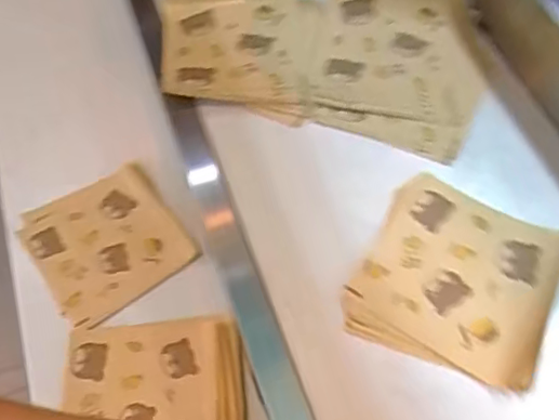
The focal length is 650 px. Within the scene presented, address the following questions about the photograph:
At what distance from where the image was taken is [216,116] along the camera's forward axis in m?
0.62

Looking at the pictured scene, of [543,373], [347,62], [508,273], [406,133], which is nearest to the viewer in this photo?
[543,373]

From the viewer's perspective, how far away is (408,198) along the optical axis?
0.56m

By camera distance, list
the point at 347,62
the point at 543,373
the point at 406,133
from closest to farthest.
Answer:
the point at 543,373, the point at 406,133, the point at 347,62

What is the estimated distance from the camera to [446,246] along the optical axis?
53.5 cm

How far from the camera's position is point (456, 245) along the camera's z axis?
53.5cm

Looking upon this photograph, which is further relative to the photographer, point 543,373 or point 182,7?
point 182,7

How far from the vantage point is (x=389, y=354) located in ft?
1.60

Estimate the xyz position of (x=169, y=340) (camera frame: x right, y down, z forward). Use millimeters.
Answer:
(-106, 125, 633)

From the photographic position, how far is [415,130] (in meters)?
0.60

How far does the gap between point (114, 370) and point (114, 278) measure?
0.10 m

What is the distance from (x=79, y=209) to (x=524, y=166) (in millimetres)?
456

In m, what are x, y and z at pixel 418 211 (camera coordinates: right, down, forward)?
(0.118, 0.001, 0.549)

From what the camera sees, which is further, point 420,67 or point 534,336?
point 420,67

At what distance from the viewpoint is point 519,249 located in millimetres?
529

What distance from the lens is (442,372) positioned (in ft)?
1.58

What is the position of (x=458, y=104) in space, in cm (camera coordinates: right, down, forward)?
(17.4, -10.2, 62.7)

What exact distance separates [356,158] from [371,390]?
0.21 meters

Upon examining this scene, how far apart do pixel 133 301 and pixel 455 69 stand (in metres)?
0.40

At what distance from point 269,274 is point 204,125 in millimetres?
170

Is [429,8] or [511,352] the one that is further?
[429,8]

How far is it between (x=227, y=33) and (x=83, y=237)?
0.26 meters

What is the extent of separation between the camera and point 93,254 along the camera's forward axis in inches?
26.88
